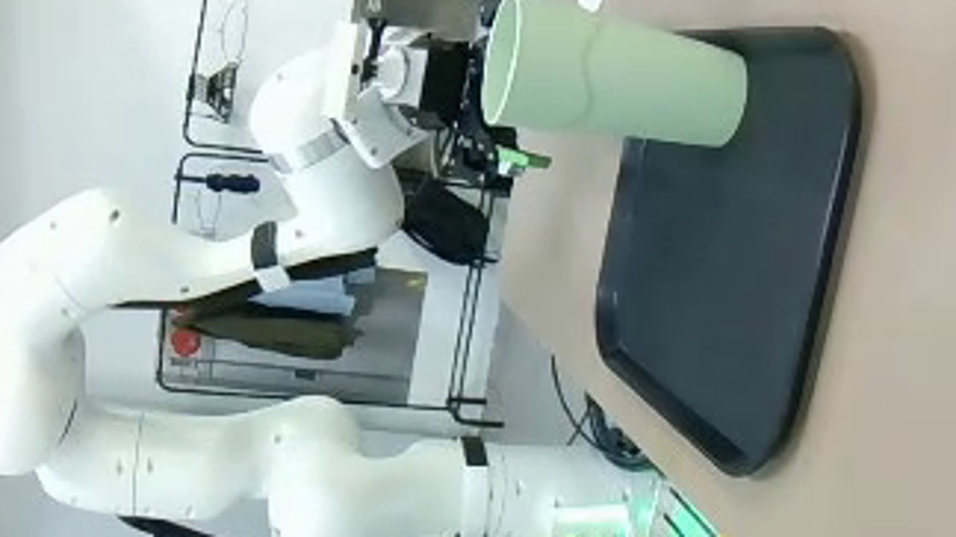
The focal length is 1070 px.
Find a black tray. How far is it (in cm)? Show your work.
Location: (727, 237)
Edges: (684, 431), (764, 32)
Apparent size = √((764 − 684)² + (431 − 32)²) = 407 px
True size ≈ 26.3 cm
Distance from the camera = focal length × true size ÷ apparent size = 1070 × 26.3 ÷ 407 = 69.1 cm
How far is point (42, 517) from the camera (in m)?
4.343
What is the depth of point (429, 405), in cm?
468.5
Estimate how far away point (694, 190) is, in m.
0.737
